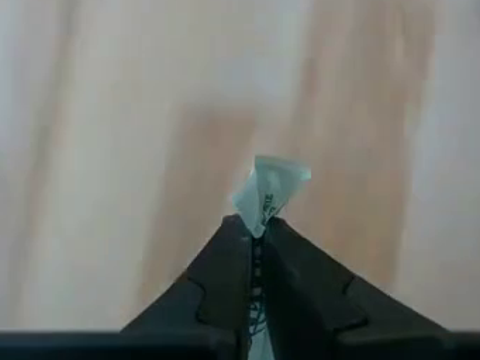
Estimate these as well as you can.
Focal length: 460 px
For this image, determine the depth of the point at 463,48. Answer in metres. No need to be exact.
0.16 m
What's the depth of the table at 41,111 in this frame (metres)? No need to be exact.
0.19 m
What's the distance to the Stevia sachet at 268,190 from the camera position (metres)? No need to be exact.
0.10 m
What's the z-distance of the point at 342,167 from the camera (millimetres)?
165 mm
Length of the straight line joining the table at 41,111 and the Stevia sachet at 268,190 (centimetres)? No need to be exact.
13 cm
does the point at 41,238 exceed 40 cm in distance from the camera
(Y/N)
N
